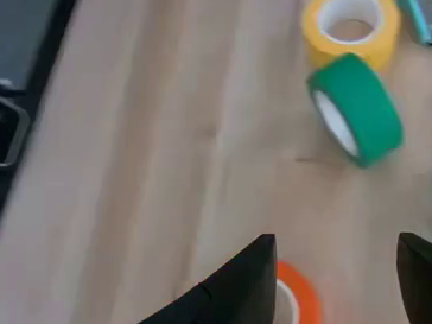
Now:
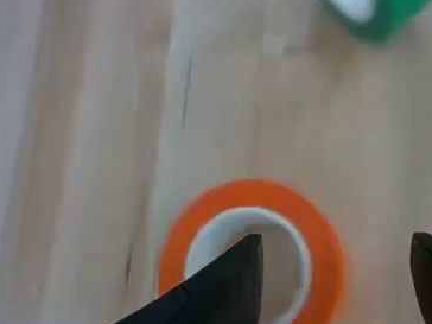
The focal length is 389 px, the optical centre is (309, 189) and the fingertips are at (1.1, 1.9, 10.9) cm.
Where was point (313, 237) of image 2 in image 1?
[301, 297]
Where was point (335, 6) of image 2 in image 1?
[334, 136]
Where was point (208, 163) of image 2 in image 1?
[236, 232]
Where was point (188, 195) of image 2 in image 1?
[220, 252]
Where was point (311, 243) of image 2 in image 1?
[300, 301]
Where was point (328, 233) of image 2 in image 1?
[312, 295]
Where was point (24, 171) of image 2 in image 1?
[101, 222]
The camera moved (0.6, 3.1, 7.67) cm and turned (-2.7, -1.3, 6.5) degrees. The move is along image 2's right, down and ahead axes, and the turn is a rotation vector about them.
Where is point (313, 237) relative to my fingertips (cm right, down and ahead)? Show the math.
In image 1: (301, 297)
Lens distortion: small
With the camera's turn undone = (301, 297) rotated by (2.7, 1.3, -6.5) degrees = (321, 277)
Parallax in y = 277 - 237 = 40 px
Pixels from centre = 277 - 189 = 88 px
Depth = (focal length × move down - pixels from centre × move ahead) / parallax = (389 × 3.1 - 88 × 7.67) / 40 = (1205.9 - 674.96) / 40 = 530.94 / 40 = 13.3 cm
Right of the camera = (x - centre x) × depth / focal length = (313 - 309) × 13.3 / 389 = 0.1 cm
Down from the camera = (y - centre y) × depth / focal length = (237 - 189) × 13.3 / 389 = 1.6 cm
From the fingertips = (right, down, depth) - fingertips = (0.1, 1.6, 13.3) - (1.1, 1.9, 10.9) = (-1.0, -0.3, 2.4) cm
Between the fingers? no
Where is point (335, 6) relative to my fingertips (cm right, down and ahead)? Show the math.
In image 1: (334, 136)
Lens distortion: small
With the camera's turn undone = (334, 136) rotated by (2.7, 1.3, -6.5) degrees = (336, 114)
Parallax in y = 114 - 6 = 108 px
Pixels from centre = 114 - 189 = -75 px
Depth = (focal length × move down - pixels from centre × move ahead) / parallax = (389 × 3.1 - (-75) × 7.67) / 108 = (1205.9 - (-575.25)) / 108 = 1781.15 / 108 = 16.5 cm
Right of the camera = (x - centre x) × depth / focal length = (335 - 309) × 16.5 / 389 = 1.1 cm
Down from the camera = (y - centre y) × depth / focal length = (6 - 189) × 16.5 / 389 = -7.8 cm
From the fingertips = (right, down, depth) - fingertips = (1.1, -7.8, 16.5) - (1.1, 1.9, 10.9) = (0.0, -9.7, 5.6) cm
Between the fingers? no
